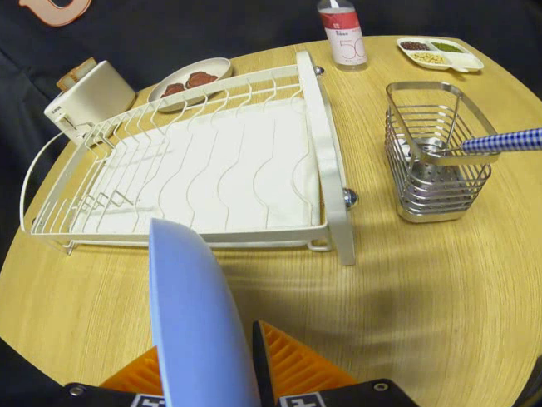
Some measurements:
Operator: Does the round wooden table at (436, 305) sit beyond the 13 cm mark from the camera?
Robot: Yes.
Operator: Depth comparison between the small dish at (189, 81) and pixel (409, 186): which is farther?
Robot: The small dish at (189, 81).
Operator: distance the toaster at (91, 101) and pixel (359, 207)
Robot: 53.6 cm.
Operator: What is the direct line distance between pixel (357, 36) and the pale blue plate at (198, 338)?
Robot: 45.3 cm.
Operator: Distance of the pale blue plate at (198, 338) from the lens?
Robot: 7.5 cm.
